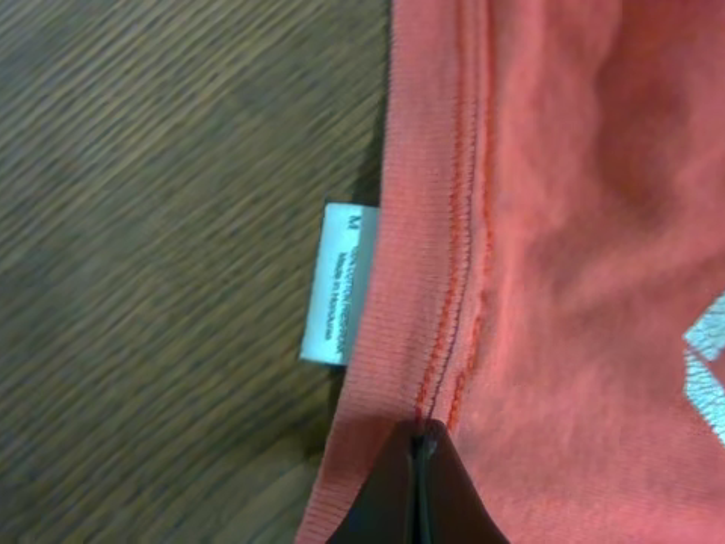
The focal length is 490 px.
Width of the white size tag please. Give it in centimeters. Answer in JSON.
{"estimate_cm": 1.2}
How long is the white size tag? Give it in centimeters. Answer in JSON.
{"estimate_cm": 3.7}
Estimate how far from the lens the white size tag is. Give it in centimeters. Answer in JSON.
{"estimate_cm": 10.9}
